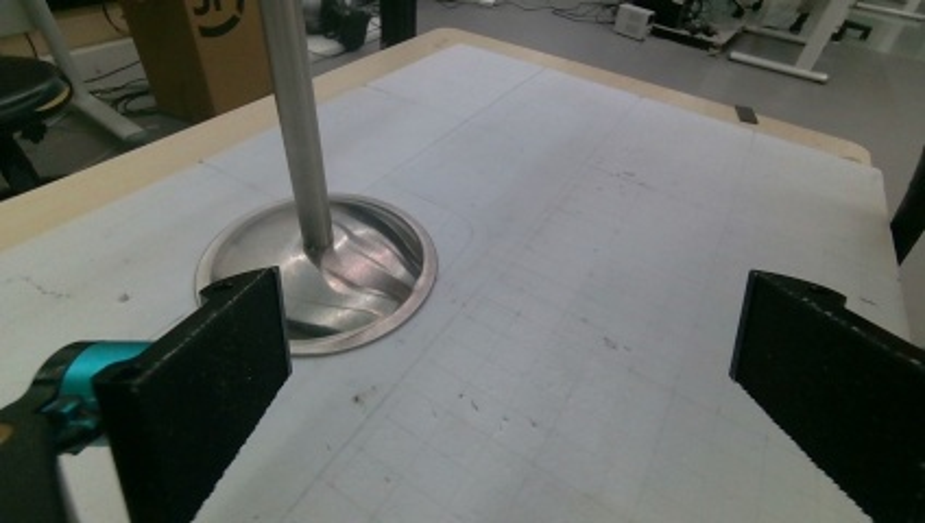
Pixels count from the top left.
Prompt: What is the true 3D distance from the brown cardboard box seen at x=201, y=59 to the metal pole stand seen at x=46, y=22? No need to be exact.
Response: approximately 633 mm

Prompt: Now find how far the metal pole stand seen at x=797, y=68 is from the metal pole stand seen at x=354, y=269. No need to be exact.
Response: approximately 3270 mm

